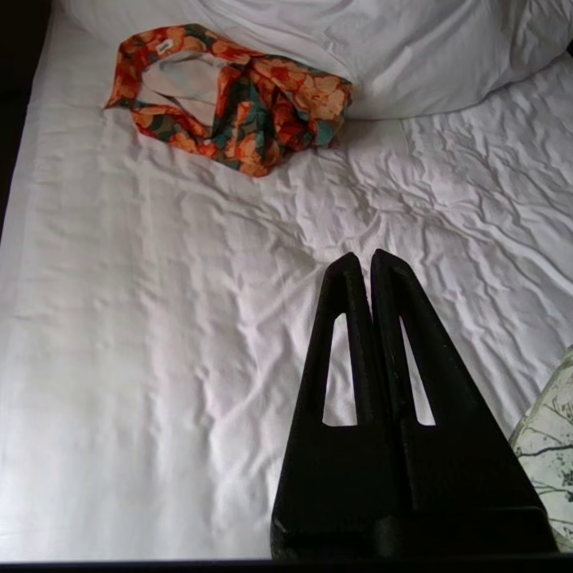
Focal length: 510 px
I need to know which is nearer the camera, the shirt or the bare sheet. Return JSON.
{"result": "bare sheet"}
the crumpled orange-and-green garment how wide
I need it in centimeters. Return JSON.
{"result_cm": 20.4}
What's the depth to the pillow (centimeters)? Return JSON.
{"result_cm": 91.3}
